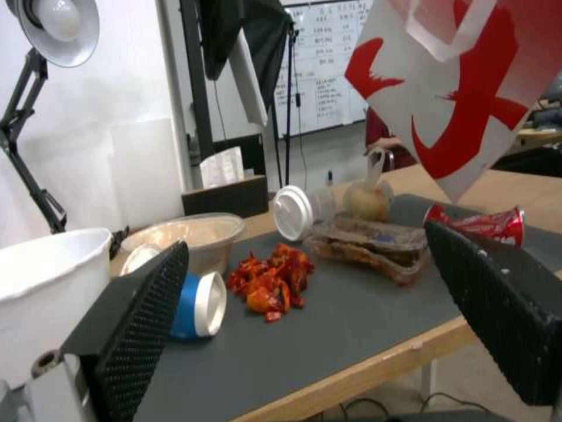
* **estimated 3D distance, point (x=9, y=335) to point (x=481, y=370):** 152.0 cm
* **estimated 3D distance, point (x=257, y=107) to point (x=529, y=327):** 129.3 cm
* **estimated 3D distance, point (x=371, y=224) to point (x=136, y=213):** 60.5 cm
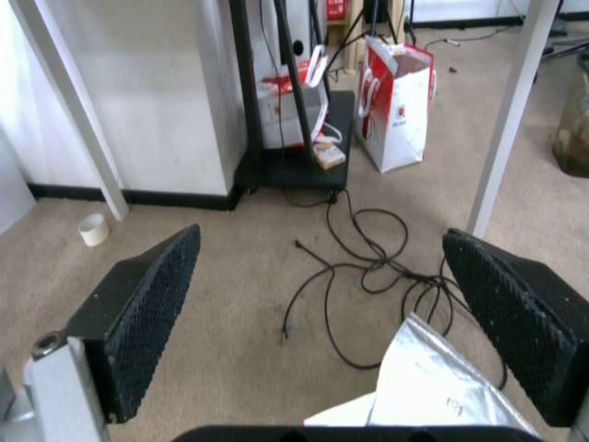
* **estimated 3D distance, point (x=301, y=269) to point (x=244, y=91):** 49.0 cm
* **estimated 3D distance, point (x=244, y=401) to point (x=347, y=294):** 33.9 cm
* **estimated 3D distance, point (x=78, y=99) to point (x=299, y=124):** 71.7 cm
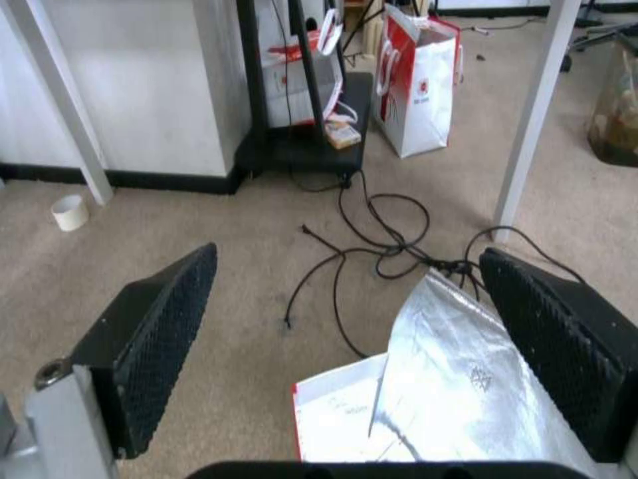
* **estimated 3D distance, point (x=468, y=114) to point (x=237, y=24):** 95.8 cm
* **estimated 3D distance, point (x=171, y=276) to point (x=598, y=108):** 150.3 cm
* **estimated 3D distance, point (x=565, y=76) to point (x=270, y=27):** 145.6 cm
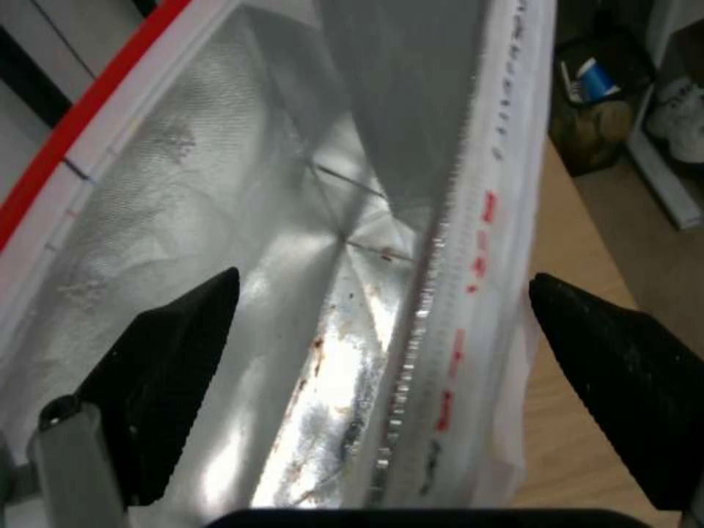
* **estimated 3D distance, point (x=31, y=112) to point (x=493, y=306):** 91.1 cm
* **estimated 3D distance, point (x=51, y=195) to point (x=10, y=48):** 69.1 cm
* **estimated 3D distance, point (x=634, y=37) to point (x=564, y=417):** 118.2 cm
